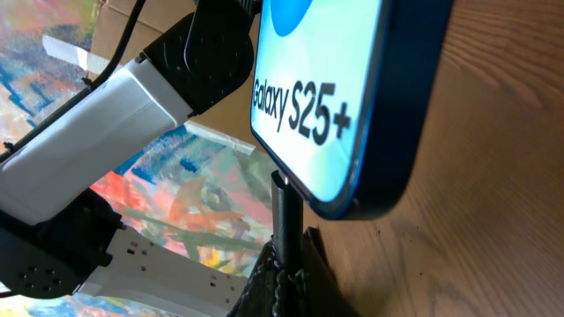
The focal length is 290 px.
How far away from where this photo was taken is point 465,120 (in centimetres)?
37.8

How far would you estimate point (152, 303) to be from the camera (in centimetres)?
31.2

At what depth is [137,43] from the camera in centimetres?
68.9

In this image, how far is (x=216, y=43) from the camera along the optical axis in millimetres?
197

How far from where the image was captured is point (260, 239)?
3.909 feet

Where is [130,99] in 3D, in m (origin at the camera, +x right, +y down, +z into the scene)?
(-0.106, -0.042, 0.203)

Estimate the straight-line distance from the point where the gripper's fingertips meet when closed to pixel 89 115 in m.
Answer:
0.190

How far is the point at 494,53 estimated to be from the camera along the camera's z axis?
37.4 cm

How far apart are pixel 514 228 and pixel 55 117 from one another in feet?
1.396

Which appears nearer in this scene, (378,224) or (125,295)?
(125,295)

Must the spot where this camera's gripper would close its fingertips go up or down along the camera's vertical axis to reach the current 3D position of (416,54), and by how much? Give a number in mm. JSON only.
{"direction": "up", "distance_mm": 46}

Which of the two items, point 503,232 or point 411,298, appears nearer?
point 503,232

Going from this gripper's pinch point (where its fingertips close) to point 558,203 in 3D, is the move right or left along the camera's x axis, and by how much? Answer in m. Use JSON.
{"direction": "right", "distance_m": 0.255}

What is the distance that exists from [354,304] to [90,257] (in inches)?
14.37

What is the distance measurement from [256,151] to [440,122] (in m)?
0.622

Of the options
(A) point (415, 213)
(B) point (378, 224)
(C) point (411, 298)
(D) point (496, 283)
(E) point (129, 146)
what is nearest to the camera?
(E) point (129, 146)

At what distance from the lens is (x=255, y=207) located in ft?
3.580

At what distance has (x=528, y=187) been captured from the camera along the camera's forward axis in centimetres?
28.5

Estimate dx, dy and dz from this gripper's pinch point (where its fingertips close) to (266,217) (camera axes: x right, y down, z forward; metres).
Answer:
(-0.050, 0.204, 1.032)

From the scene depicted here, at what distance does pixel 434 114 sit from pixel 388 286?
262 millimetres

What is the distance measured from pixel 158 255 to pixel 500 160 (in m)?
0.405

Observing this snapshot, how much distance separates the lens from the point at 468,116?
37.6 cm

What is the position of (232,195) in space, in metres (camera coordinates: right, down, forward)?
(-0.173, 0.142, 1.052)

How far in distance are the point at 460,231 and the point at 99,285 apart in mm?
395

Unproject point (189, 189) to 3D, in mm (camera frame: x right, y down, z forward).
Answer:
(-320, 116, 1022)

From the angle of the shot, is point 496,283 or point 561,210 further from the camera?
point 496,283

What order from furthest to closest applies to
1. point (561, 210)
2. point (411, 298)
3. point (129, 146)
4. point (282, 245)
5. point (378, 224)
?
point (378, 224), point (411, 298), point (561, 210), point (129, 146), point (282, 245)
